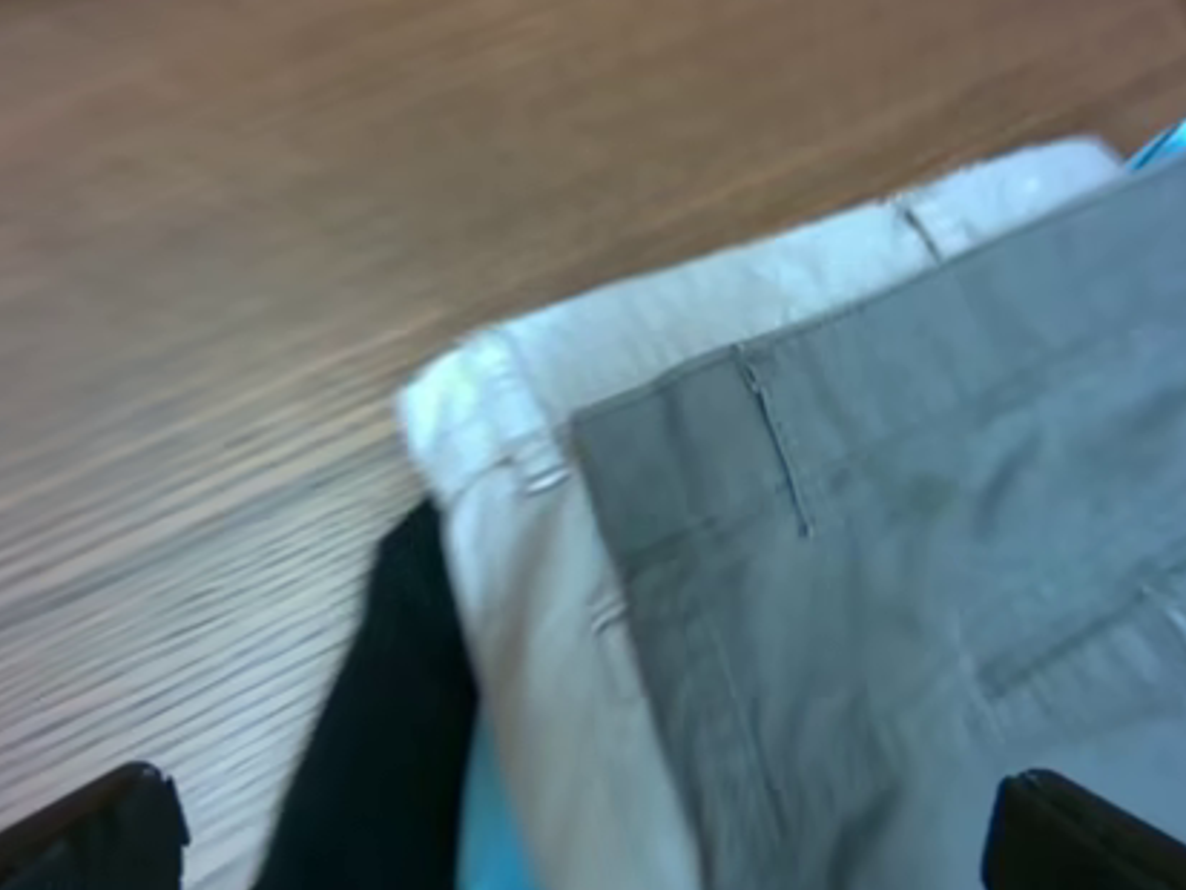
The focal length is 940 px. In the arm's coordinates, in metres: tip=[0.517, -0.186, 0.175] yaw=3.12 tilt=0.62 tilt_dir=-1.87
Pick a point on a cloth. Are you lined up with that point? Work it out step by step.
Cloth: pixel (492, 403)
Spot straight below the gripper: (470, 702)
Gap right in the picture ≈ 0.003 m
Gap up in the picture ≈ 0.080 m
Picture right, in the arm's axes = (cos(yaw), sin(yaw)) = (cos(3.12), sin(3.12)) = (-1.000, 0.022)
Picture up, in the arm's axes = (-sin(yaw), cos(yaw)) = (-0.022, -1.000)
Move = gap right × picture right + gap up × picture up = 0.003 × (-1.000, 0.022) + 0.080 × (-0.022, -1.000) = (-0.005, -0.080) m
Goal = tip + move = (0.517, -0.186) + (-0.005, -0.080) = (0.512, -0.266) m
Distance to move = √((-0.005)² + (-0.080)²) = 0.080 m
Lined up (within 0.02 m)? 0.080 ≥ 0.02, so no
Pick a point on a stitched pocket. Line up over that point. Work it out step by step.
Stitched pocket: pixel (1150, 647)
Spot straight below the gripper: (470, 702)
Gap right in the picture ≈ 0.172 m
Gap up in the picture ≈ 0.016 m
Picture right, in the arm's axes = (cos(yaw), sin(yaw)) = (cos(3.12), sin(3.12)) = (-1.000, 0.022)
Picture up, in the arm's axes = (-sin(yaw), cos(yaw)) = (-0.022, -1.000)
Move = gap right × picture right + gap up × picture up = 0.172 × (-1.000, 0.022) + 0.016 × (-0.022, -1.000) = (-0.172, -0.012) m
Goal = tip + move = (0.517, -0.186) + (-0.172, -0.012) = (0.345, -0.198) m
Distance to move = √((-0.172)² + (-0.012)²) = 0.172 m
Lined up already (within 0.02 m)? 0.172 ≥ 0.02, so no
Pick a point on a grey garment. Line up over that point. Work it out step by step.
Grey garment: pixel (1061, 521)
Spot straight below the gripper: (470, 702)
Gap right in the picture ≈ 0.148 m
Gap up in the picture ≈ 0.048 m
Picture right, in the arm's axes = (cos(yaw), sin(yaw)) = (cos(3.12), sin(3.12)) = (-1.000, 0.022)
Picture up, in the arm's axes = (-sin(yaw), cos(yaw)) = (-0.022, -1.000)
Move = gap right × picture right + gap up × picture up = 0.148 × (-1.000, 0.022) + 0.048 × (-0.022, -1.000) = (-0.149, -0.045) m
Goal = tip + move = (0.517, -0.186) + (-0.149, -0.045) = (0.368, -0.231) m
Distance to move = √((-0.149)² + (-0.045)²) = 0.156 m
Lined up already (within 0.02 m)? 0.156 ≥ 0.02, so no
